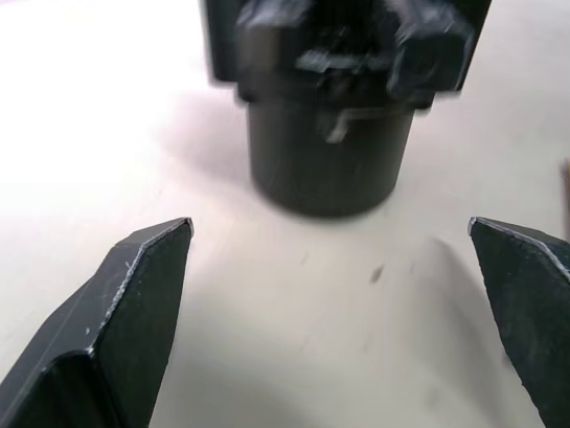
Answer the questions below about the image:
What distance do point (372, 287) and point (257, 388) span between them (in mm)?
38

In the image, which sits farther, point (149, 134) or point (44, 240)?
point (149, 134)

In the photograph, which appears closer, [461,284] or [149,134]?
[461,284]

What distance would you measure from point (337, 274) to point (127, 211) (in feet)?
0.210

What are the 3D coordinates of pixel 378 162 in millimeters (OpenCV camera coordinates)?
(25, -14, 111)

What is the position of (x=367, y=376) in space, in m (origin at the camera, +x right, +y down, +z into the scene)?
(0.018, 0.035, 0.091)

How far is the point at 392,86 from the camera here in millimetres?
69

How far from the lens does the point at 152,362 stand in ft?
0.248

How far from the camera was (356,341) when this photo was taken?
96mm

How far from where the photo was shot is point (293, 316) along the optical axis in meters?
0.101

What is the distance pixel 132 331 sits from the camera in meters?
0.068

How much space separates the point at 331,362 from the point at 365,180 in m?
0.049

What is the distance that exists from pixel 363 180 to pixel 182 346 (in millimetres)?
62

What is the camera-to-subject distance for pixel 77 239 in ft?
0.383

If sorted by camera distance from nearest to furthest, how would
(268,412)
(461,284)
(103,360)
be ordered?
(103,360)
(268,412)
(461,284)

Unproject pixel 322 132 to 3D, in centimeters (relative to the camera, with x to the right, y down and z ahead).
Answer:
(0.9, -1.9, 9.7)

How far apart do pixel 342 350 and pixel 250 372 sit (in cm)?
2.1

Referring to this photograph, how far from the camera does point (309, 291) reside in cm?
10.5

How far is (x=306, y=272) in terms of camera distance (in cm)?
10.9

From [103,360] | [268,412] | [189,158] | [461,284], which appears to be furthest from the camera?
[189,158]

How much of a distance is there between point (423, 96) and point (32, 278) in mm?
102

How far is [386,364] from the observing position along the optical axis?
0.302 feet

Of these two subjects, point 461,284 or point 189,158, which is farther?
point 189,158
